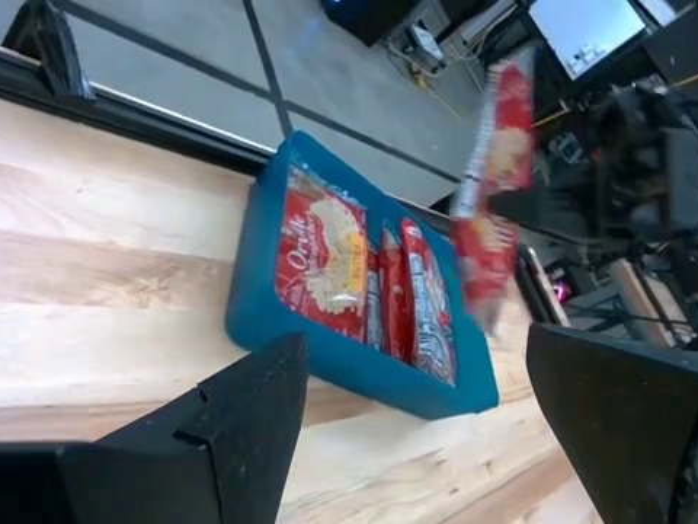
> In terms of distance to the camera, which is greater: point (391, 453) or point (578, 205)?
point (391, 453)
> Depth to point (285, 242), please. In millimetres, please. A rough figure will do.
378
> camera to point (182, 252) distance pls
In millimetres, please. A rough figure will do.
379
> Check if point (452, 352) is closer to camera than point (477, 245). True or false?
false
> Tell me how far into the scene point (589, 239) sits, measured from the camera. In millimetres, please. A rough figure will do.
290
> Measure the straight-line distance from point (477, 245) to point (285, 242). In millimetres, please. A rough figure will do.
149
